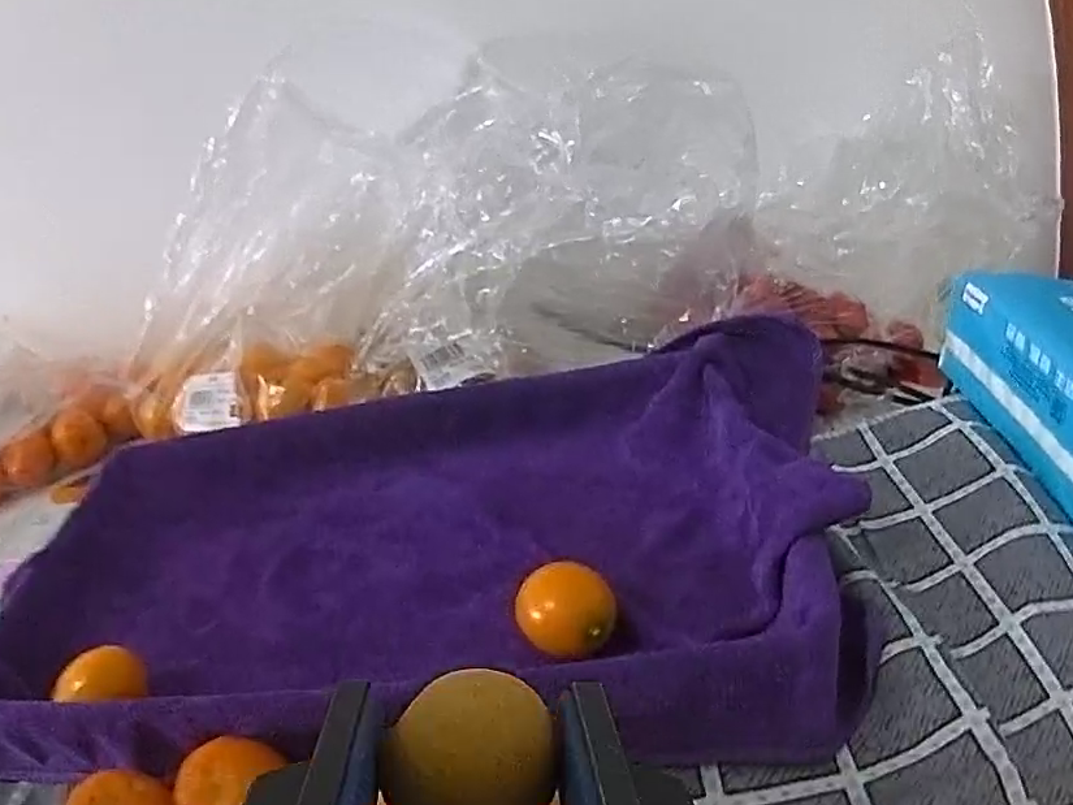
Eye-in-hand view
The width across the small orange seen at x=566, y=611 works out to 3.5cm.
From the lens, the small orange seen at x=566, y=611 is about 26.3cm away.
